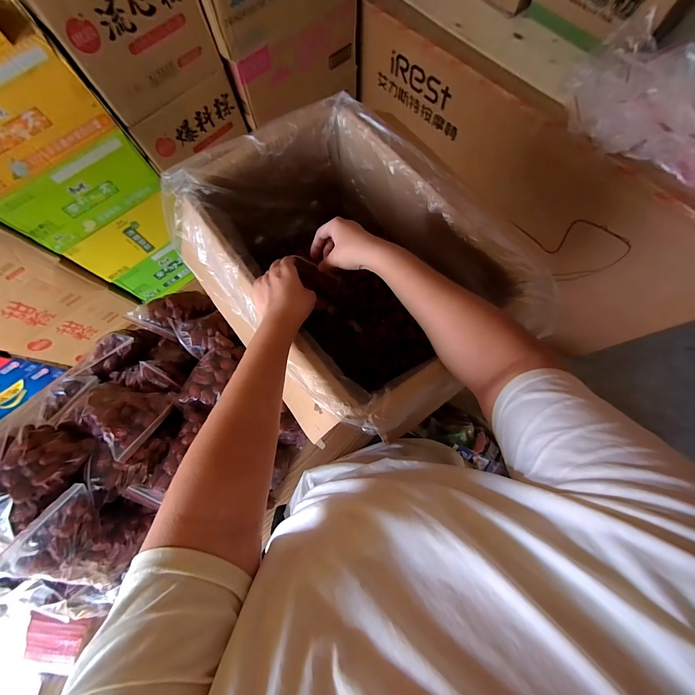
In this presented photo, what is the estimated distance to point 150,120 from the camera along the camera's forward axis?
801 mm

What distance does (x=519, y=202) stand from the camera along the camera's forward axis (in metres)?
0.96

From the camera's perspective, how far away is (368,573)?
0.21 meters

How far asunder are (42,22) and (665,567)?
112.5 cm

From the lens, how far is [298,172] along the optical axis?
1.907 feet

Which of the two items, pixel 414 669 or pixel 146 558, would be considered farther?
pixel 146 558

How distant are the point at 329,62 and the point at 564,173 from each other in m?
0.82

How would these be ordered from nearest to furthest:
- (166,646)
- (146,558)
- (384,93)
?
(166,646) → (146,558) → (384,93)

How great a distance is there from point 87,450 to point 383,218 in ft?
2.22

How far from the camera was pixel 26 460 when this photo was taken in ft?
1.45

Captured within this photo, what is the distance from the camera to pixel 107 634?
185mm

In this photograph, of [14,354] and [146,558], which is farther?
[14,354]

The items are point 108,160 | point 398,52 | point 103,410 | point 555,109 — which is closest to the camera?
point 103,410

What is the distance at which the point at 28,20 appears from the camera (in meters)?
0.57

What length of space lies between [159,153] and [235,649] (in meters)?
1.12

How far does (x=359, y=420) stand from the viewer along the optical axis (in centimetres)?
38.8

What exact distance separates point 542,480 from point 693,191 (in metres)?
0.86

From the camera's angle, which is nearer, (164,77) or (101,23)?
(101,23)

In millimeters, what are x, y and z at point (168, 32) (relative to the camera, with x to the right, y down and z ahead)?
(-423, -744, 703)

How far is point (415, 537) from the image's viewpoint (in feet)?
0.71

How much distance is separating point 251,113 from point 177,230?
70.5 centimetres

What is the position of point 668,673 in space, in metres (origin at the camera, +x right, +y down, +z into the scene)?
(0.128, 0.130, 0.118)

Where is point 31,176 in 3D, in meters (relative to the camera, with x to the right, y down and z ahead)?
(-0.780, -0.422, 0.734)
